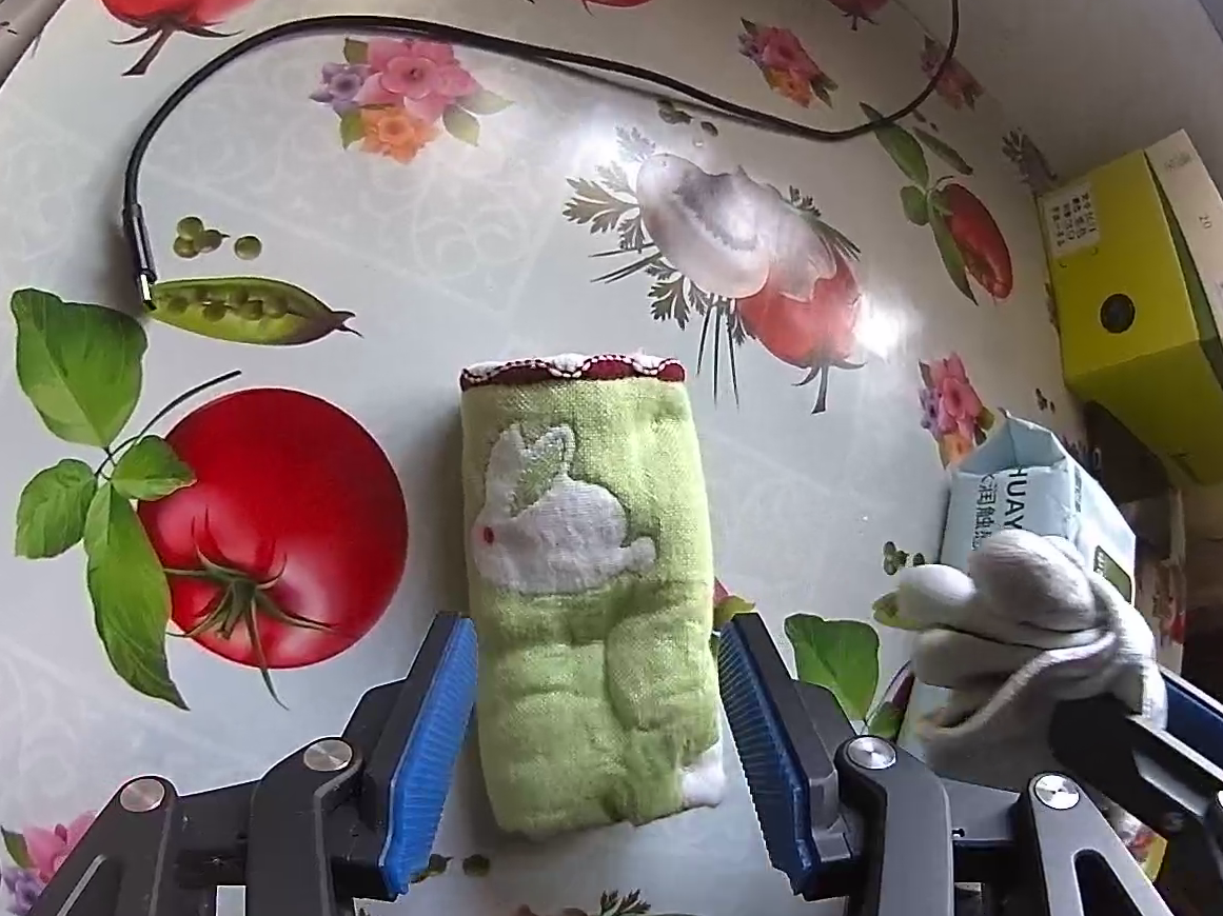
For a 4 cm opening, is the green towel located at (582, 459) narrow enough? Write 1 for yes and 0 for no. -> 0
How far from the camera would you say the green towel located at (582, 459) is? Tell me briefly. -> Close to 13.9 cm.
